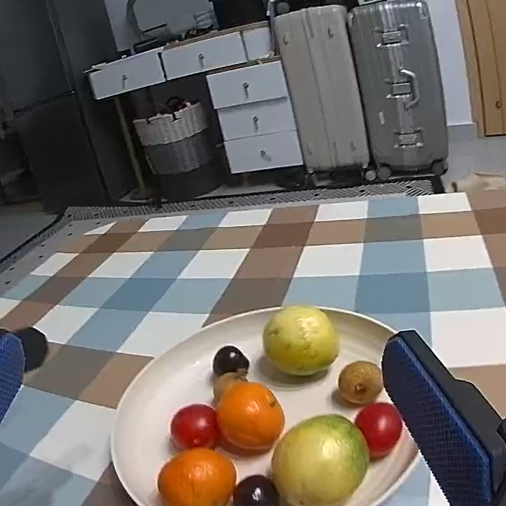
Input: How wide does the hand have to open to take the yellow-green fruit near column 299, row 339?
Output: 5.4 cm
